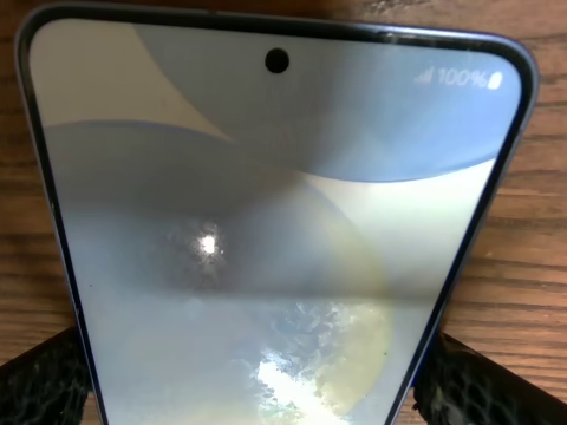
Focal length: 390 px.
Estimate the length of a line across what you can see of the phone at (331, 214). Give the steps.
True size ~ 7.7 cm
Edge pixels: (53, 214), (482, 214)
Size in pixels = 482 - 53 = 429 px
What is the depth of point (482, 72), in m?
0.055
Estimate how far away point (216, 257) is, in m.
0.072
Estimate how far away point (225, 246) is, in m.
0.071
